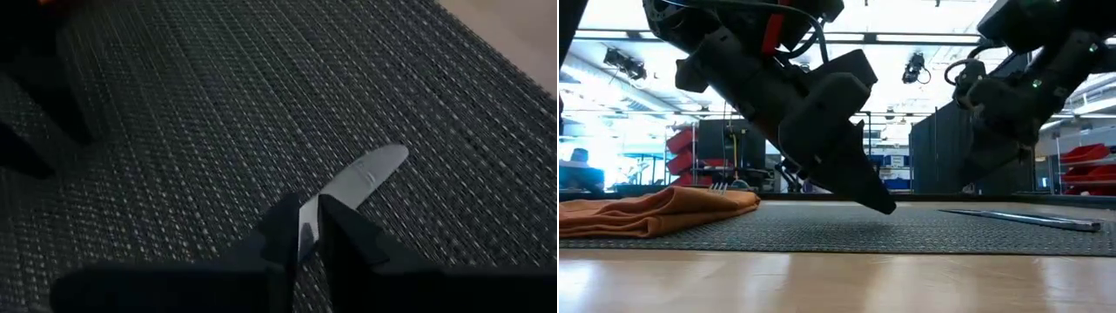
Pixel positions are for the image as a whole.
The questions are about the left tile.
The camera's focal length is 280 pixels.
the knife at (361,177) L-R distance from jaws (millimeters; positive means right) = +33
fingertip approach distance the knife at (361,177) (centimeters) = 4
